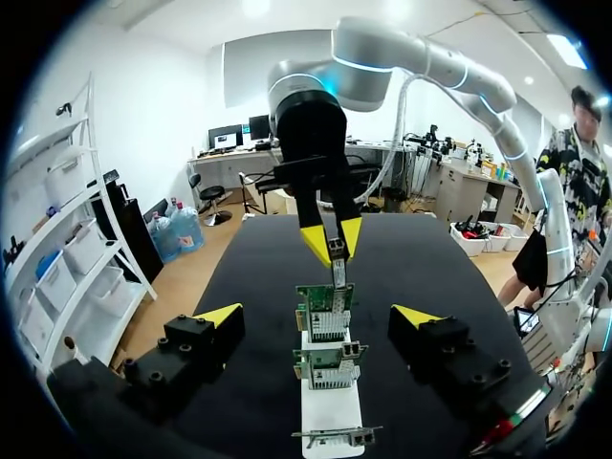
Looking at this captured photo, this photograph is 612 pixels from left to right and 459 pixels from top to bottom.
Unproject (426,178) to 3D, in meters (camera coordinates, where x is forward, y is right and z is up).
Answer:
(2.228, 1.410, 0.709)

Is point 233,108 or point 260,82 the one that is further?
point 233,108

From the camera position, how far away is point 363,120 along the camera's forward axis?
242.5 cm

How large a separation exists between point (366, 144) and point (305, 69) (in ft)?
7.551

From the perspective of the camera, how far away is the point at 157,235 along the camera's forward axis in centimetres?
143.3

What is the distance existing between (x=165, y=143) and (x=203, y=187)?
1.019 metres

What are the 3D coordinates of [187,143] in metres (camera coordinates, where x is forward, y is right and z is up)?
(2.098, -1.706, 1.202)

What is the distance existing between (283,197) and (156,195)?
1.550 meters

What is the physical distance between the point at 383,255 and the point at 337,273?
333mm

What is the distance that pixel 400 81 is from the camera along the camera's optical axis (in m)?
2.052

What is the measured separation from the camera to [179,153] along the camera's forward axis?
197.2cm

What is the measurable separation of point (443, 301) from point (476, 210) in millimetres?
1909

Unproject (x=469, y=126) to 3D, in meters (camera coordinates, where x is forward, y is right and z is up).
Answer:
(2.141, 2.448, 1.700)

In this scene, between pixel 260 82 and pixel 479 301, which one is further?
pixel 260 82

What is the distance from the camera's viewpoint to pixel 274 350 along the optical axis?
0.286 meters

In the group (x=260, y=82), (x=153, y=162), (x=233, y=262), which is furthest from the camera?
(x=260, y=82)

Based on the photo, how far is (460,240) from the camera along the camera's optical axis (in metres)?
1.509

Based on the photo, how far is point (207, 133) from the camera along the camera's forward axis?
8.163 ft

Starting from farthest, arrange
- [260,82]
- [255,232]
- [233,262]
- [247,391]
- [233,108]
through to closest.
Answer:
1. [233,108]
2. [260,82]
3. [255,232]
4. [233,262]
5. [247,391]

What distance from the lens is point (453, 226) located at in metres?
1.643

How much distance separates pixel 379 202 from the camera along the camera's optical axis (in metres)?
2.571

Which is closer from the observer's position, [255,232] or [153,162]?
[255,232]

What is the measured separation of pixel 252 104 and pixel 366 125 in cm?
166.9
